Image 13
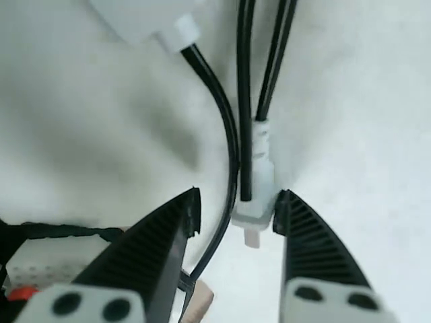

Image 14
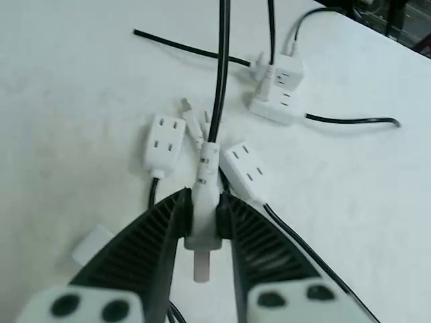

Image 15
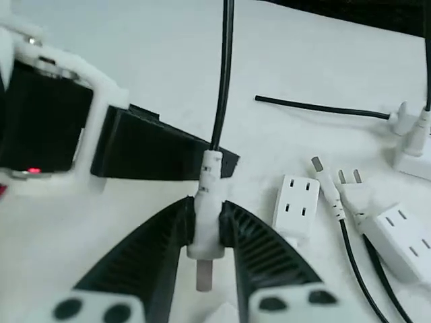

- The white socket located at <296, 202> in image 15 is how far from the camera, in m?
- 0.225 m
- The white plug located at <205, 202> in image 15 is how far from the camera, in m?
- 0.123 m
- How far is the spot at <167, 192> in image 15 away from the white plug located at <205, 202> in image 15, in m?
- 0.143 m
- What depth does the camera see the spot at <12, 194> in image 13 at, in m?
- 0.148 m
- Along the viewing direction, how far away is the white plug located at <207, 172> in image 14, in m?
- 0.128 m
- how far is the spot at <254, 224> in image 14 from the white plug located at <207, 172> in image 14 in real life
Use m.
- 0.032 m
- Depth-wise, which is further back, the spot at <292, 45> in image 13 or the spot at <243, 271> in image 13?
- the spot at <243, 271> in image 13
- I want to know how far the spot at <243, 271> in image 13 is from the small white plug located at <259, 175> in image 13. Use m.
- 0.069 m
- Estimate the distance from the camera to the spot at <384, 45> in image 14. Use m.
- 0.402 m
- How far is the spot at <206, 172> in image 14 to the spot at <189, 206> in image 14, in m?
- 0.016 m
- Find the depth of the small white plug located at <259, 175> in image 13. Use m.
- 0.115 m
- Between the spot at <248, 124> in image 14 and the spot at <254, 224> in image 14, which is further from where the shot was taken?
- the spot at <248, 124> in image 14
